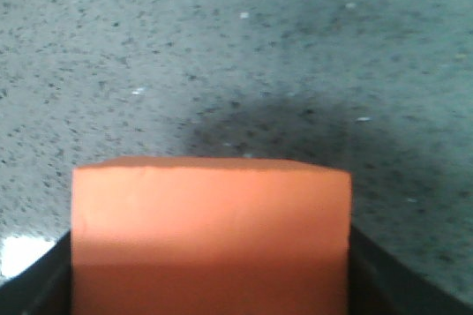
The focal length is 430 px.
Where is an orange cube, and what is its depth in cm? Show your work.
Pixel: (211, 246)
Opposite edges: (71, 251), (347, 251)
Apparent span = 347 - 71 = 276 px
Physical span ~ 5.3 cm
Depth = focal length * physical span / apparent span = 430 * 5.3 / 276 = 8.3 cm
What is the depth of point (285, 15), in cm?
19.7
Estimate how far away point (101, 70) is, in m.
0.20
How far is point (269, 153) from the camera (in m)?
0.19
